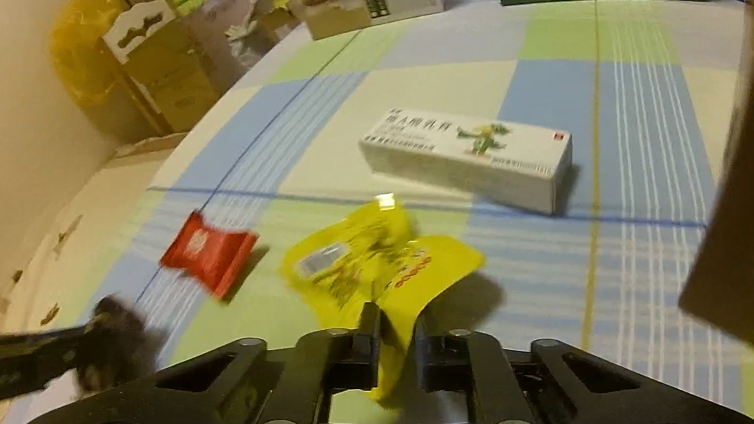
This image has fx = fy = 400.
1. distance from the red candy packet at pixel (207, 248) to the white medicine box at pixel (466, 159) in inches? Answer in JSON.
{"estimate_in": 6.6}
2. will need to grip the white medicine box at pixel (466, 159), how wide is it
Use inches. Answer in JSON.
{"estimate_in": 1.7}
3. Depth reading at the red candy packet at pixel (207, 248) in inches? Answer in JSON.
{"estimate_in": 9.2}
